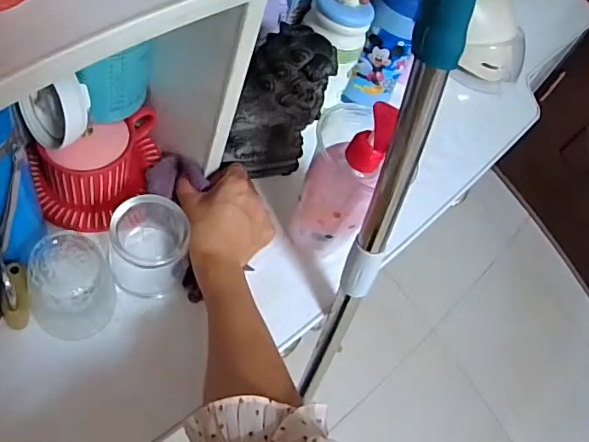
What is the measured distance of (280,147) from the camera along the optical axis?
1.810 feet

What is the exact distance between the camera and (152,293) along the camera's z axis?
0.485m

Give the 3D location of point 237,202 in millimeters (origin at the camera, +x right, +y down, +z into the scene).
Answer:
(-52, -17, 478)

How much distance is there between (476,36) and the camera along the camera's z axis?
772mm

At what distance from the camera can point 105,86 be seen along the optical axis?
414mm

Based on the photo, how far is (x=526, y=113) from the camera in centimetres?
81.2

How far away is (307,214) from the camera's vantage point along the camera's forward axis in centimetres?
49.8

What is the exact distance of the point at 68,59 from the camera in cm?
24.5

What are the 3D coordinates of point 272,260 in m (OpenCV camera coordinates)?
(-0.022, 0.040, 0.530)

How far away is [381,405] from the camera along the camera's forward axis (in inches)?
57.89

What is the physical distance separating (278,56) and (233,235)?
0.561ft

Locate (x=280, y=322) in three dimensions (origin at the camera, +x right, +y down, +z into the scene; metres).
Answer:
(-0.013, 0.100, 0.514)

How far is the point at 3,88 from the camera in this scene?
22.4 centimetres
